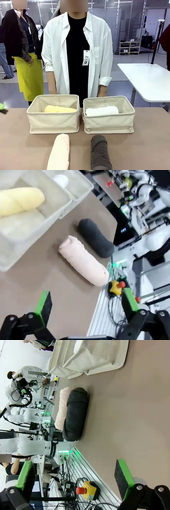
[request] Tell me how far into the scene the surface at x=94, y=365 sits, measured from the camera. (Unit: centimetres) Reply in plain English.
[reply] About 42.9 centimetres.
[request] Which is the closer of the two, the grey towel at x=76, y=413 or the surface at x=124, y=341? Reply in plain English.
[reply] That's the surface at x=124, y=341.
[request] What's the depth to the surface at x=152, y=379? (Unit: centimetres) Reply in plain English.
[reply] 28.0 centimetres, roughly.
